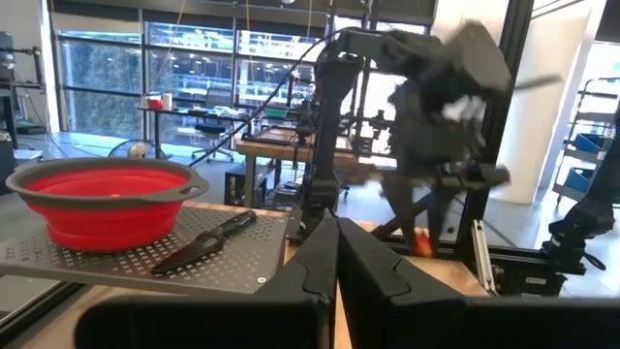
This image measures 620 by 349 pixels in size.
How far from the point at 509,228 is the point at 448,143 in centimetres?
341.3

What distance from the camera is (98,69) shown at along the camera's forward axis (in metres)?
3.86

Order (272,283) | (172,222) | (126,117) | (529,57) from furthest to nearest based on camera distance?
(126,117) → (529,57) → (172,222) → (272,283)

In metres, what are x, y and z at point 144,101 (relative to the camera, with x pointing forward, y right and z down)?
(3.461, -1.858, -0.846)

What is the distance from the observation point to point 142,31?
373.8 centimetres

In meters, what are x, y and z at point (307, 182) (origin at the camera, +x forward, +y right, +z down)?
(0.697, -0.010, 0.012)

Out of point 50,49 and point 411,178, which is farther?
point 50,49

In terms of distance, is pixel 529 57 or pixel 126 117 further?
pixel 126 117

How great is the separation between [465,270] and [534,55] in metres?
3.87

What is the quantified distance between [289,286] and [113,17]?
477.8 centimetres

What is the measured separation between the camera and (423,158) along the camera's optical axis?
1.126 feet

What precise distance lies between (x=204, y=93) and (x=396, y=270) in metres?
4.16

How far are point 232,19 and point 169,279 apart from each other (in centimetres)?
396.5

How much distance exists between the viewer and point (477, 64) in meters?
0.30

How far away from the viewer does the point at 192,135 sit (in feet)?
12.05

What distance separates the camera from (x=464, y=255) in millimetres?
709

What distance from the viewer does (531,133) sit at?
358.8cm

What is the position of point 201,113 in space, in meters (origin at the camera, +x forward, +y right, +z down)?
(3.554, -1.251, -0.722)

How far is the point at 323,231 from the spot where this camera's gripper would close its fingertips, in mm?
18

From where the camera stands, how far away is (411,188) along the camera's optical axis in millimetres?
353

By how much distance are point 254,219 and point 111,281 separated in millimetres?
212

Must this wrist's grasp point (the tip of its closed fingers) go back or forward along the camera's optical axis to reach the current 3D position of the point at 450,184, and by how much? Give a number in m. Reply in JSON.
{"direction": "forward", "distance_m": 0.229}

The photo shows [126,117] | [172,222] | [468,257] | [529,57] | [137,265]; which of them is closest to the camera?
[137,265]

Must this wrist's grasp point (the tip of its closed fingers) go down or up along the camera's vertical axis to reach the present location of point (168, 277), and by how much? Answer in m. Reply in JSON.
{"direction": "down", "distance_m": 0.086}

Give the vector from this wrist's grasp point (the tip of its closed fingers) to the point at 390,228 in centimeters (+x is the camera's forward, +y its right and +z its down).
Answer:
(61.8, 17.2, 9.9)

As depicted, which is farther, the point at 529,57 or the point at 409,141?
the point at 529,57

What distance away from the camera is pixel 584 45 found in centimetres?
339.6
